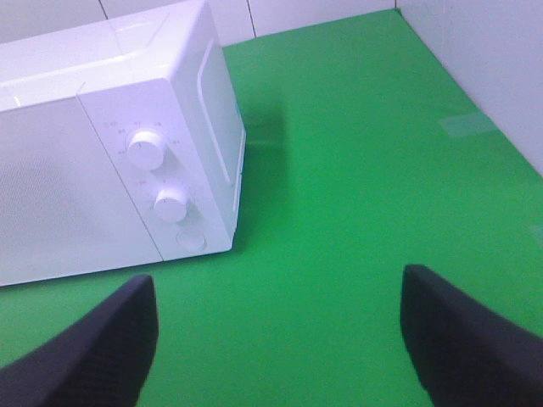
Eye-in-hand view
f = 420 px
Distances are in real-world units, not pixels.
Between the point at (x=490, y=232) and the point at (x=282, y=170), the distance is 0.298 metres.
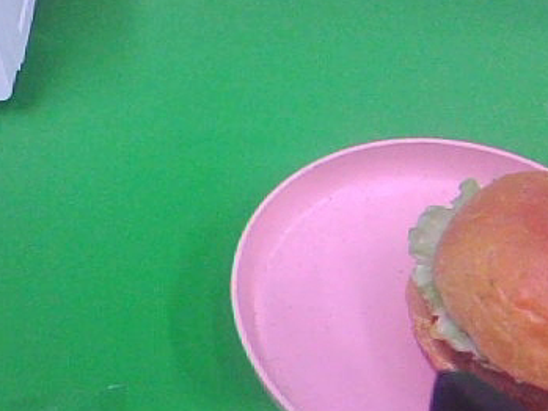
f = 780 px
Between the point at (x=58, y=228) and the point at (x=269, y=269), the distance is 0.127 metres.
